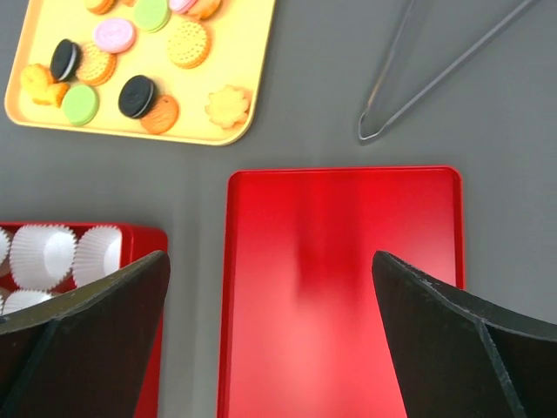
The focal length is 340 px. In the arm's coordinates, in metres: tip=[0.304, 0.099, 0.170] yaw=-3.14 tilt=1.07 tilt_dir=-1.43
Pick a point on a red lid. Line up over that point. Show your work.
Red lid: at (348, 261)
Where the gripper would land: (315, 267)
Error right in the picture ≈ 0.028 m
Error up in the picture ≈ 0.004 m
Picture right, in the arm's axes = (cos(yaw), sin(yaw)) = (cos(-3.14), sin(-3.14)) = (-1.000, -0.002)
Picture up, in the arm's axes = (-sin(yaw), cos(yaw)) = (0.002, -1.000)
Move = error right × picture right + error up × picture up = 0.028 × (-1.000, -0.002) + 0.004 × (0.002, -1.000) = (-0.028, -0.004) m
Target = tip + move = (0.304, 0.099) + (-0.028, -0.004) = (0.276, 0.095) m
Length of the move = √((-0.028)² + (-0.004)²) = 0.028 m
Lined up to begin with (within 0.02 m)? 0.028 ≥ 0.02, so no
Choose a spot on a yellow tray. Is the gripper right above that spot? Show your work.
Yellow tray: at (252, 52)
Where the gripper would land: (315, 267)
Error right in the picture ≈ -0.057 m
Error up in the picture ≈ 0.208 m
Picture right, in the arm's axes = (cos(yaw), sin(yaw)) = (cos(-3.14), sin(-3.14)) = (-1.000, -0.002)
Picture up, in the arm's axes = (-sin(yaw), cos(yaw)) = (0.002, -1.000)
Move = error right × picture right + error up × picture up = -0.057 × (-1.000, -0.002) + 0.208 × (0.002, -1.000) = (0.057, -0.208) m
Target = tip + move = (0.304, 0.099) + (0.057, -0.208) = (0.361, -0.109) m
Length of the move = √(0.057² + (-0.208)²) = 0.216 m
Lined up (within 0.02 m)? 0.216 ≥ 0.02, so no
